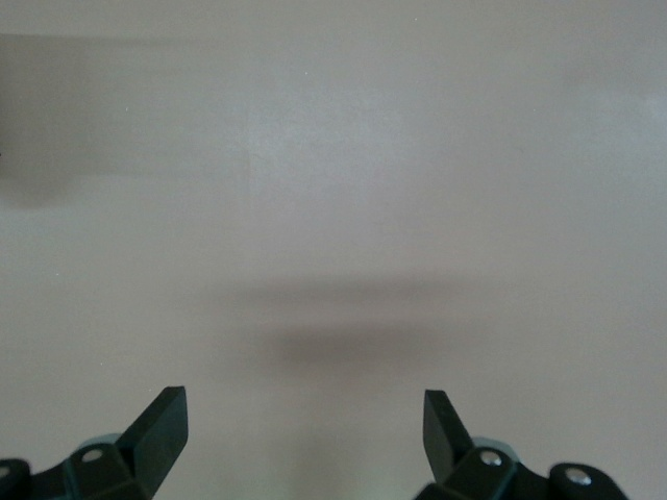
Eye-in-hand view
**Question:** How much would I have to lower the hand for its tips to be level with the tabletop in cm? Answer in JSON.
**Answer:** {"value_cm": 40.6}

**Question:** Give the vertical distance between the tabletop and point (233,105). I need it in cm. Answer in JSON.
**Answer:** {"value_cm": 0.0}

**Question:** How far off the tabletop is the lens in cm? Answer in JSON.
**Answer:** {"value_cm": 56.2}

